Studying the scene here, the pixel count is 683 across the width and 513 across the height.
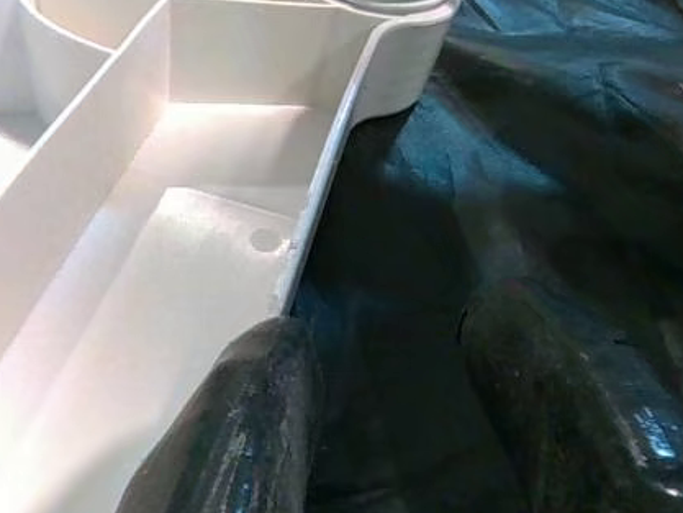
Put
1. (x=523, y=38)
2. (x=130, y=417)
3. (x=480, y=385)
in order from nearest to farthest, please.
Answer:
(x=480, y=385), (x=130, y=417), (x=523, y=38)

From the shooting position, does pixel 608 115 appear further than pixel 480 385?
Yes

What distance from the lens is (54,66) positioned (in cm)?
17.2

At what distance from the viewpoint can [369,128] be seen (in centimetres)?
21.2

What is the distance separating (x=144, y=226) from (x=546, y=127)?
5.54 inches

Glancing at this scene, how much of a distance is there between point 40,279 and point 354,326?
70 mm

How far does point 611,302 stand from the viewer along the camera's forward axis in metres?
0.181

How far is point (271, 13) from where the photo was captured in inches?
7.44

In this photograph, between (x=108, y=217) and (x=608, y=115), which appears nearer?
(x=108, y=217)

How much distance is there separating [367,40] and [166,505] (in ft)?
0.542

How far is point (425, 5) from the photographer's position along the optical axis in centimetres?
20.3

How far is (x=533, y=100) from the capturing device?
23.8cm

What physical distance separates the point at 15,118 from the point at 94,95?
0.051 meters

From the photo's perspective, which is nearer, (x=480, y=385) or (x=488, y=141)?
(x=480, y=385)

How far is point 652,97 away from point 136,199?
0.200 metres

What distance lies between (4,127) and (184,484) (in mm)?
152

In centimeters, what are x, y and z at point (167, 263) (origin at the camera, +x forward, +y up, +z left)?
(16.0, -0.2, 4.2)

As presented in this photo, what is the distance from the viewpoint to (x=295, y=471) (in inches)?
2.70

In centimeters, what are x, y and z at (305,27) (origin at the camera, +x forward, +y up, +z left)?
(19.4, 6.7, 1.1)

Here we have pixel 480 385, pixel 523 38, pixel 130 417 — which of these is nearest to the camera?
pixel 480 385

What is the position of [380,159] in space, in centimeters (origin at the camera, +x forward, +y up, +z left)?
(20.2, 2.9, -1.2)

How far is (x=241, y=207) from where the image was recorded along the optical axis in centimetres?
17.7

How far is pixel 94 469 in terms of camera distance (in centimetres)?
12.2
